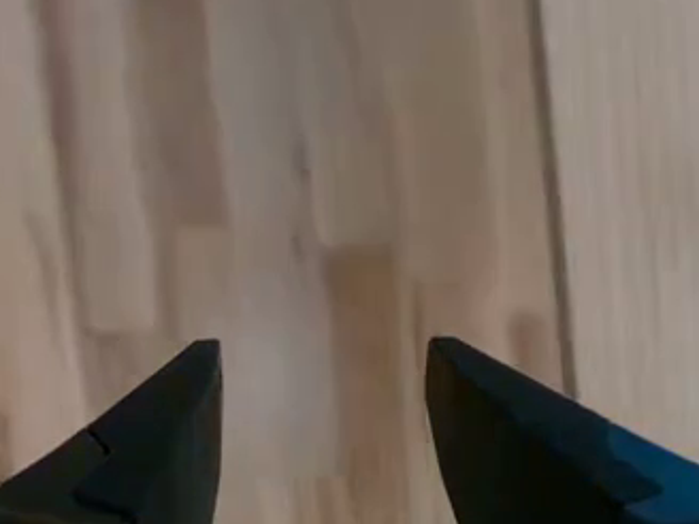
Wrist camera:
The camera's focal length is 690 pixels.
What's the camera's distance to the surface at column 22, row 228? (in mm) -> 345 millimeters.
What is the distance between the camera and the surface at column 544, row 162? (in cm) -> 36.1 centimeters.
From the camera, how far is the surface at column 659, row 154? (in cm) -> 36.5 centimeters.
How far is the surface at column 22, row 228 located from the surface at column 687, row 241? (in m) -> 0.342 meters.
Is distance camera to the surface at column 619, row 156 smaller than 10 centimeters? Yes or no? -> No.
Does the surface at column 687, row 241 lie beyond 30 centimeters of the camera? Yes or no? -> Yes.
